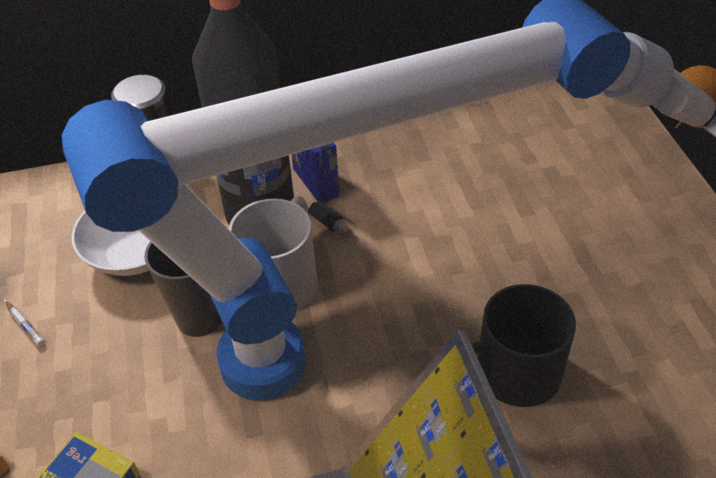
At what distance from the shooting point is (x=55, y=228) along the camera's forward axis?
3.403 feet

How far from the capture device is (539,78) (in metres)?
0.745

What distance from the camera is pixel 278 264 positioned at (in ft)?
2.861

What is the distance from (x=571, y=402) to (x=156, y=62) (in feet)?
2.627

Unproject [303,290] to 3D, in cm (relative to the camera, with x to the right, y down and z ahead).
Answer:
(-6.0, 5.6, 92.2)

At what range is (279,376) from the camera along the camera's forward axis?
0.841 metres

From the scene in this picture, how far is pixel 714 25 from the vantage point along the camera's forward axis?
2918mm

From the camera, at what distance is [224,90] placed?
2.812ft

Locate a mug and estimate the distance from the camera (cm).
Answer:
(525,332), 89.5 cm

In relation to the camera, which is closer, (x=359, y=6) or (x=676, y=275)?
(x=676, y=275)

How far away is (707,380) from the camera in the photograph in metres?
0.861

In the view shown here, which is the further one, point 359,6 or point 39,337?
point 359,6

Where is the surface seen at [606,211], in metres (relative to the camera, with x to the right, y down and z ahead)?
(0.305, -0.033, 1.027)

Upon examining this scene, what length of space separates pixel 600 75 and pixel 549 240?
0.918 feet

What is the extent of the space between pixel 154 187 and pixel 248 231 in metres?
0.327

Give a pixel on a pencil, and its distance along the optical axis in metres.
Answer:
(25,324), 0.927 metres

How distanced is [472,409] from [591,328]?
0.310 m

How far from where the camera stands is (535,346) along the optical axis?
2.922ft

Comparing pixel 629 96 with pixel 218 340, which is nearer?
pixel 629 96
